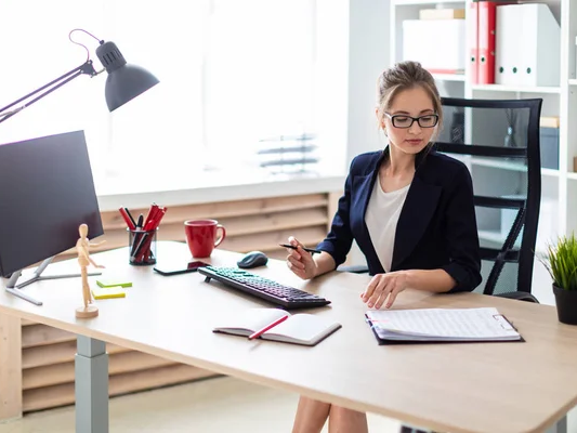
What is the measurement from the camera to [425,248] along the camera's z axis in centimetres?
244

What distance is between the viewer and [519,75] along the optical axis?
343cm

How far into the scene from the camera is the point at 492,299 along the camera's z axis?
86.0 inches

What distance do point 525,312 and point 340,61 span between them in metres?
2.28

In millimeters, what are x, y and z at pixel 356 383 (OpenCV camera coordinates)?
(121, 297, 1625)

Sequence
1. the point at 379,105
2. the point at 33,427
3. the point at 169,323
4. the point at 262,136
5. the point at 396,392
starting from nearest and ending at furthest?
the point at 396,392 → the point at 169,323 → the point at 379,105 → the point at 33,427 → the point at 262,136

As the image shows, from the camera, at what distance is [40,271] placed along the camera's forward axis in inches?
95.4

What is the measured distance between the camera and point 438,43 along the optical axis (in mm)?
3839

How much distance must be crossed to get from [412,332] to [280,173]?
222 cm

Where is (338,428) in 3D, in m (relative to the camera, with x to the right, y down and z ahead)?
(0.12, 0.50, 2.18)

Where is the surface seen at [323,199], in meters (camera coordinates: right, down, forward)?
(0.15, -0.07, 4.09)

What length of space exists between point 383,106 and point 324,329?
0.71 m

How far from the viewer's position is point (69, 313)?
2.12m

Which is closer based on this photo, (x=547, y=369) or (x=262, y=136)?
(x=547, y=369)

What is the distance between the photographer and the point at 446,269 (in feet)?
7.37

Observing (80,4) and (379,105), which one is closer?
(379,105)

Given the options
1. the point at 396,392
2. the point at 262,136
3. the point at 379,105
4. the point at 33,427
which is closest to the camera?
the point at 396,392

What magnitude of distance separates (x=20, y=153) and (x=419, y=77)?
1.03 m

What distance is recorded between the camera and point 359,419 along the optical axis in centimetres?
217

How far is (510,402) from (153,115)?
260cm

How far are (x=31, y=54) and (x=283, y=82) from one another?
3.77 ft

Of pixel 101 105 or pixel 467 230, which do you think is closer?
pixel 467 230

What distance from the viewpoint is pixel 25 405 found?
3.45 metres
